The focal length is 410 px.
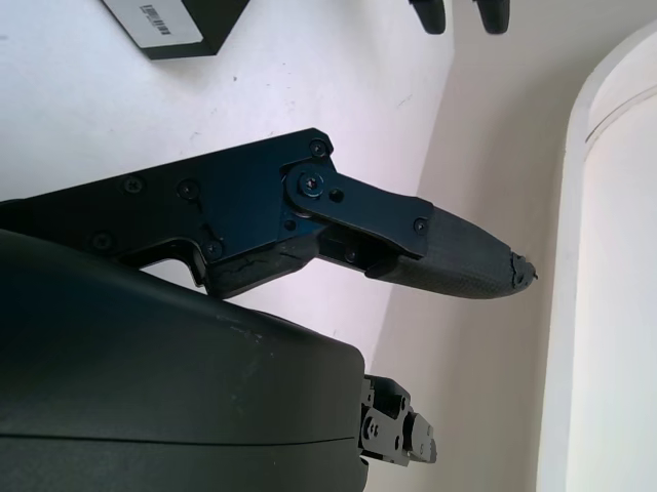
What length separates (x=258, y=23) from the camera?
28.1cm

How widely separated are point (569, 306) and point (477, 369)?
193mm

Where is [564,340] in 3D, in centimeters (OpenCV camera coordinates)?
(32.7, 13.6, 57.7)

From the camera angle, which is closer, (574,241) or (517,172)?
(574,241)

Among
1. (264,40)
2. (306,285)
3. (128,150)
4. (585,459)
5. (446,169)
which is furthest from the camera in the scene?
(446,169)

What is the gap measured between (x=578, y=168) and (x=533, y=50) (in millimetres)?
519

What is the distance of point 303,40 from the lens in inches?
13.31

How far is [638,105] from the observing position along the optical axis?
864 millimetres

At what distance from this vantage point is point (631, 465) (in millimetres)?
579

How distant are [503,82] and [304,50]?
33.60 inches

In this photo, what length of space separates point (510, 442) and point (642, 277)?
1.205 ft

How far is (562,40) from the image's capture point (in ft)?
3.368

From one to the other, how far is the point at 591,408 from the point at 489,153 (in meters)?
0.584

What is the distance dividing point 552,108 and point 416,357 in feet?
2.219

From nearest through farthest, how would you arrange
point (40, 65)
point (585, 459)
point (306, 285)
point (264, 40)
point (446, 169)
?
point (40, 65) → point (264, 40) → point (306, 285) → point (585, 459) → point (446, 169)

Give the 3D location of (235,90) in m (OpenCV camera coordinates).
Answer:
(-0.070, -0.107, 0.275)

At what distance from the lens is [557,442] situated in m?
0.528

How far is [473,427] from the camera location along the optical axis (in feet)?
2.193

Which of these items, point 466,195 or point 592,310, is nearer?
point 592,310

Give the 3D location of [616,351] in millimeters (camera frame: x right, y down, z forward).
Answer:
(456, 170, 652)

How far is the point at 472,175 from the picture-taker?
949 mm

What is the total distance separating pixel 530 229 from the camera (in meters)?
0.860

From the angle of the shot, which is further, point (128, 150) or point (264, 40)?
point (264, 40)
